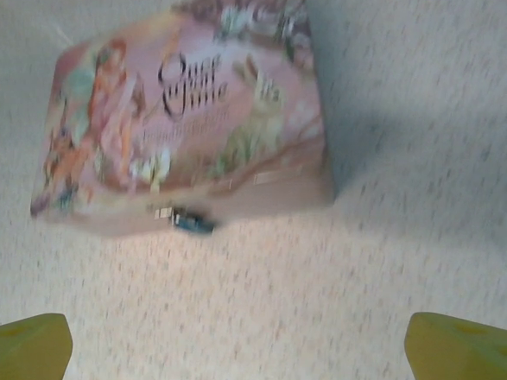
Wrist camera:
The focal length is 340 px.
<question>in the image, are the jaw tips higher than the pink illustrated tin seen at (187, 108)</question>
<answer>No.</answer>
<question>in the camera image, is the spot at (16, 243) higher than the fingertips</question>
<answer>Yes.</answer>
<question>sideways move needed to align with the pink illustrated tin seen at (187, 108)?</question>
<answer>My estimate is 35 millimeters left.</answer>
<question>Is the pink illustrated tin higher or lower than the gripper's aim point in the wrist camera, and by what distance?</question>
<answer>Approximately 25 millimeters up.</answer>
